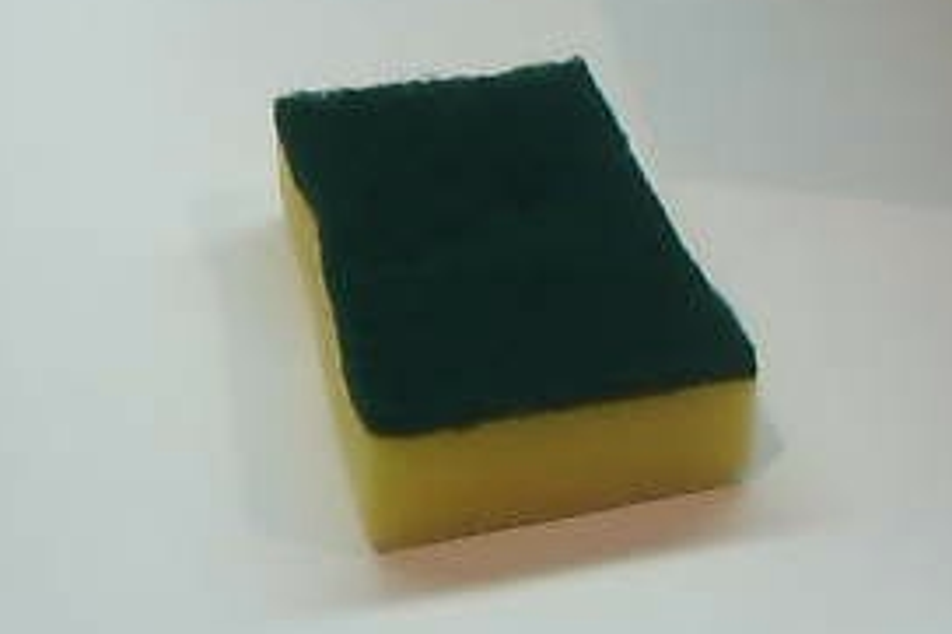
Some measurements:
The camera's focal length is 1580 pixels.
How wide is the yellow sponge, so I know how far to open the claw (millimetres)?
69 millimetres

